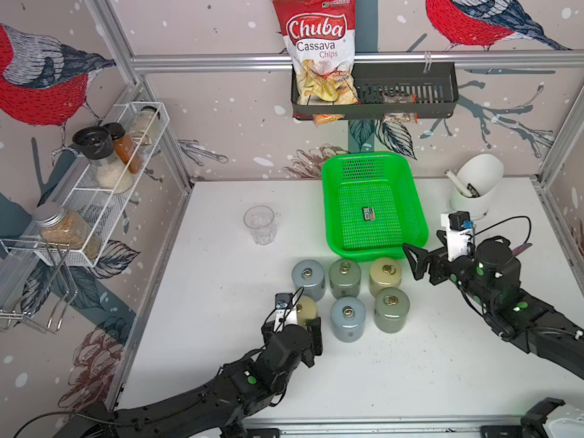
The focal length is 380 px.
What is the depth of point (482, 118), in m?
1.135
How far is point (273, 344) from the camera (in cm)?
63.9
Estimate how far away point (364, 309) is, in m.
0.849
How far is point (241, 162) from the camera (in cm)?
122.7
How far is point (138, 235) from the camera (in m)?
1.007
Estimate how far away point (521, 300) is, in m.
0.626
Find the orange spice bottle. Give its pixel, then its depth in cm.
(125, 147), 76.6 cm
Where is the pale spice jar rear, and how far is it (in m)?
(145, 123), 0.861 m
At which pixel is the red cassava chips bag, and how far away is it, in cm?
(320, 39), 83.1 cm
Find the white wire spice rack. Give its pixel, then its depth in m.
(90, 204), 0.756 m
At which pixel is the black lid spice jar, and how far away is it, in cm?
(96, 142), 69.4 cm
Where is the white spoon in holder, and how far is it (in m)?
(471, 189), 1.135 m
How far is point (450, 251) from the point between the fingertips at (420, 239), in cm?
10.8
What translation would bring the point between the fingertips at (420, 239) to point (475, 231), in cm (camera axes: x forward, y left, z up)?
-13.6, -7.2, 2.4
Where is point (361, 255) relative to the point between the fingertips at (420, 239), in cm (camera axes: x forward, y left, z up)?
12.7, 12.0, -5.1
